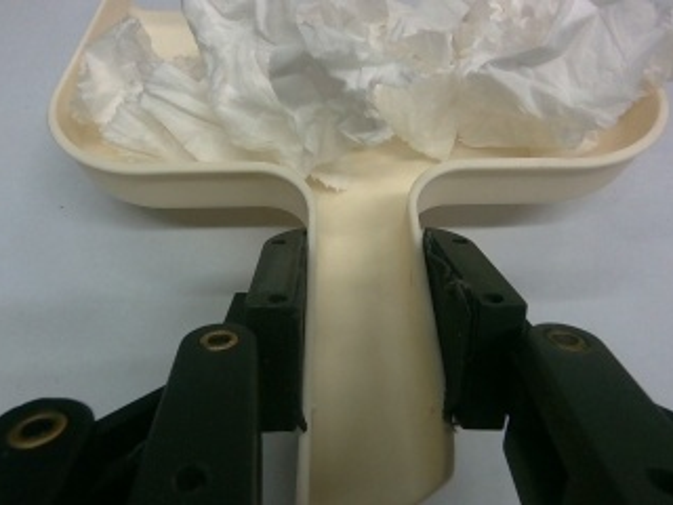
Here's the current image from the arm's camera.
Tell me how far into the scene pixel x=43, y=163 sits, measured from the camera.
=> ~15.5 cm.
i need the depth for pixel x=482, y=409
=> ~7.7 cm.
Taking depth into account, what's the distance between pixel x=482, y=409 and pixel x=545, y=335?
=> ~1.7 cm.
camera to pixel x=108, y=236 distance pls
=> ~13.8 cm.
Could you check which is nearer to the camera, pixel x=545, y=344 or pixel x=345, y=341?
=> Pixel x=545, y=344.
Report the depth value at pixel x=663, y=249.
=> ~14.5 cm.
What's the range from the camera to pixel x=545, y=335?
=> ~7.0 cm.
